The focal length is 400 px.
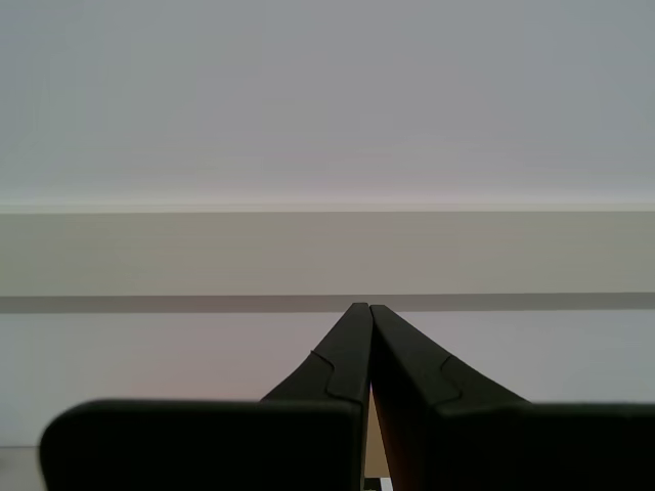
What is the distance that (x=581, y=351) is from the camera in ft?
1.515

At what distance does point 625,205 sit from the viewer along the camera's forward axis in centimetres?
36.5

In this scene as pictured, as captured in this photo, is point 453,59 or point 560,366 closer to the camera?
point 453,59

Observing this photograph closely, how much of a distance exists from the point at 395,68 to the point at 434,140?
0.230 feet

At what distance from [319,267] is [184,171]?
0.153 meters

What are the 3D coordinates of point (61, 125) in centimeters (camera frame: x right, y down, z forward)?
(-24.3, -10.9, 34.9)

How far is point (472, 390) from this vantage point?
61 mm

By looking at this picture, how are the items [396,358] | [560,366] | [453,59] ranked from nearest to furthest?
[396,358] < [453,59] < [560,366]

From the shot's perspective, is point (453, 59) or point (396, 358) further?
point (453, 59)

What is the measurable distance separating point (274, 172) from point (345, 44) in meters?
0.123

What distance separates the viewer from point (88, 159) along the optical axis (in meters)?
0.358

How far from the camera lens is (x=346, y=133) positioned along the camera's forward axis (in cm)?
34.9

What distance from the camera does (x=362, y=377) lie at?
0.065m

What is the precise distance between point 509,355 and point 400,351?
442mm

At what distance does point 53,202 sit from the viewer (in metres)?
0.371

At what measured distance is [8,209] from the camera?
14.85 inches

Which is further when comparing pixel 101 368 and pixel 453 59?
pixel 101 368

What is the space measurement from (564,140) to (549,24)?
0.317ft

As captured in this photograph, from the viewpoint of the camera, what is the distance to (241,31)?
32.3 centimetres

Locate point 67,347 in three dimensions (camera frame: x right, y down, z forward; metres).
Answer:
(-0.326, 0.122, 0.479)

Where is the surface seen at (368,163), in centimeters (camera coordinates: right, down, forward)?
(3.1, -7.6, 35.7)

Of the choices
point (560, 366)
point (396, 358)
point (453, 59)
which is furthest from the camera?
point (560, 366)

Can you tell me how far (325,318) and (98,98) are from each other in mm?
291
